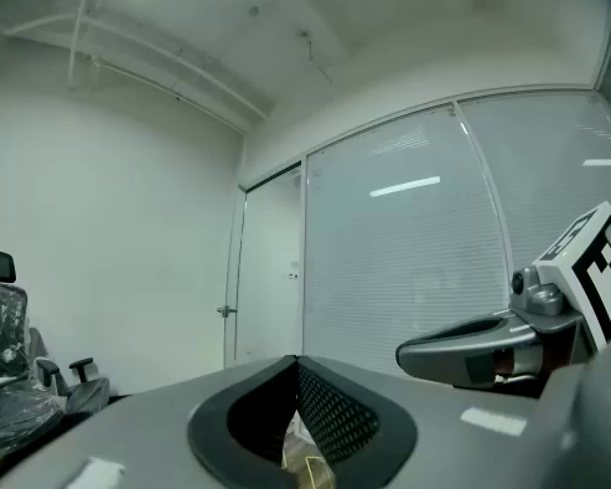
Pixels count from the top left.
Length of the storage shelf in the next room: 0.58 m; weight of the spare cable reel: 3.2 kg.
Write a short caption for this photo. A robot gripper's view of an office with a door and glass partitions.
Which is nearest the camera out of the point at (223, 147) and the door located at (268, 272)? door located at (268, 272)
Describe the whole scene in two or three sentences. A wide-angle view looks up across a room with pale walls, exposed pipes along the ceiling and large glass panels with blinds. A door with a metal handle stands near the middle, and part of a black office chair shows at the left. In the foreground are grey and black gripper parts, with another grey device and a black-and-white marker at the right.
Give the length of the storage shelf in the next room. The storage shelf in the next room is 0.58 m long.
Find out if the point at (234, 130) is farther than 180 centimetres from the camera yes
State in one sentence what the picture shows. The picture shows an office room with a door, glass panels with blinds and a black chair, seen past the grey and black parts of a gripper.
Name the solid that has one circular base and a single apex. A cone
